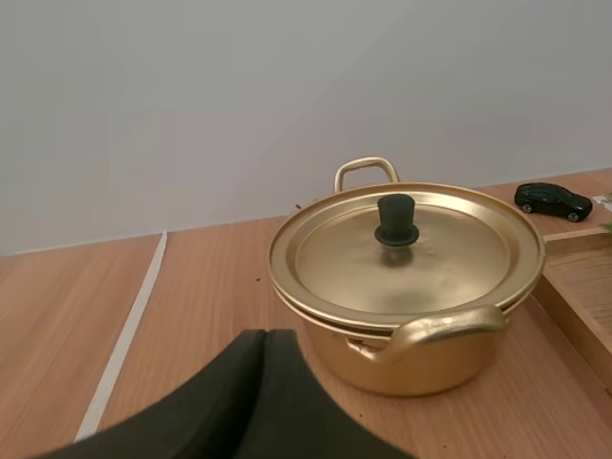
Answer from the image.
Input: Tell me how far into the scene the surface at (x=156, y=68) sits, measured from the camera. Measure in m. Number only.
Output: 0.421
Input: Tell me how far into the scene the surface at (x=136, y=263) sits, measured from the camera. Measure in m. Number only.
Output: 0.456
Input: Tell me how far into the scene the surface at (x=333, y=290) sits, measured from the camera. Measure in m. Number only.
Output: 0.254
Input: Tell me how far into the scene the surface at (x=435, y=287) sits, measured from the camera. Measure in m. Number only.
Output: 0.241
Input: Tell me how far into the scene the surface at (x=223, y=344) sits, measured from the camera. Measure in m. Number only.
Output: 0.335
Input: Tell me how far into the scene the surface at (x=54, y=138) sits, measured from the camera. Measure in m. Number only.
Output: 0.450
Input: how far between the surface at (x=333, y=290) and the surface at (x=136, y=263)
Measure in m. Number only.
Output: 0.276
